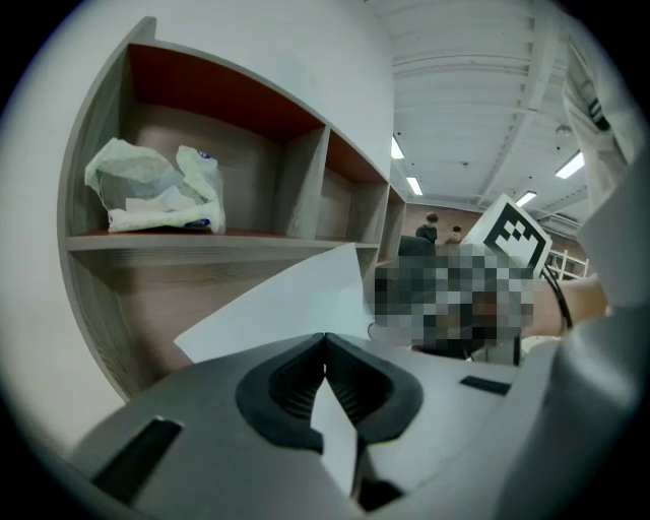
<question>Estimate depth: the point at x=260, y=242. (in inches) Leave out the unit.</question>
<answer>7.2</answer>
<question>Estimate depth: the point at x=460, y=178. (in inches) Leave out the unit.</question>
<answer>103.9</answer>
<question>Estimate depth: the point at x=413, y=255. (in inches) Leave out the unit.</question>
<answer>45.8</answer>
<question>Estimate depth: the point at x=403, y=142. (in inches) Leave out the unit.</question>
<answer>85.3</answer>
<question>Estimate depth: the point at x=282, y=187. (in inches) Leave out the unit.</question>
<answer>11.3</answer>
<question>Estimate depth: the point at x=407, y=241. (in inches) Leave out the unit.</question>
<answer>46.2</answer>
